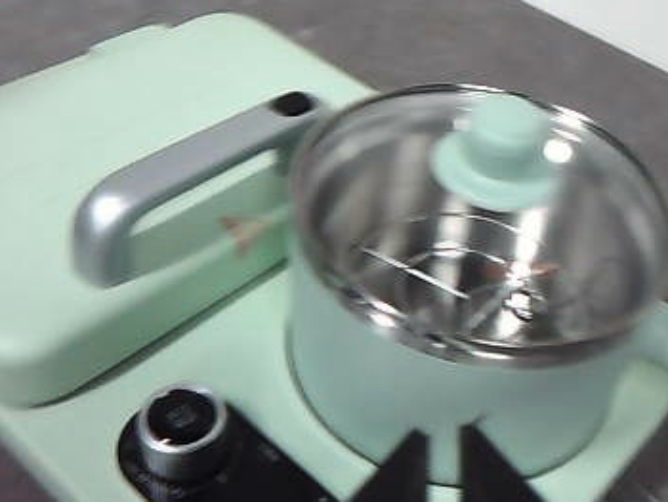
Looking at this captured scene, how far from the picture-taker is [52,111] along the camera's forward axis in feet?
1.474

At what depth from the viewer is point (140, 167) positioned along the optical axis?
1.195ft

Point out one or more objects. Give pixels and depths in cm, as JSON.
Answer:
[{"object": "pot", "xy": [390, 371], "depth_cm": 31.2}]

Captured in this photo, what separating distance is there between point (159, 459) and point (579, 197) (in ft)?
0.676

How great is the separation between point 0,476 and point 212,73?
0.229 m

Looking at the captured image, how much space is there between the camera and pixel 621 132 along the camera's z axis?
2.082 ft

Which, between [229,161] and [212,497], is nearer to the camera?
[212,497]

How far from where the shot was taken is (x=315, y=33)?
0.701 metres

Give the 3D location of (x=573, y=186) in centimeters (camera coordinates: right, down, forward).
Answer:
(10.8, -2.9, 37.8)

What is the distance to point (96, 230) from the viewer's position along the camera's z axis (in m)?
0.354

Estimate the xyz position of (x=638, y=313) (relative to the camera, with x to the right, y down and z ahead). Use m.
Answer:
(0.109, 0.023, 0.298)

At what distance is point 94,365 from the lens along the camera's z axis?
36.5 centimetres

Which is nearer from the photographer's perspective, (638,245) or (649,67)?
(638,245)

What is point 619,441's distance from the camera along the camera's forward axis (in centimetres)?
36.9

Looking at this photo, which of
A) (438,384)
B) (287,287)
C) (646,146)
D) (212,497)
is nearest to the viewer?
(438,384)

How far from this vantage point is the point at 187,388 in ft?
1.147

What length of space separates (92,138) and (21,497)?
16.8 centimetres

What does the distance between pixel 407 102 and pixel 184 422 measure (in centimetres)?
16.4
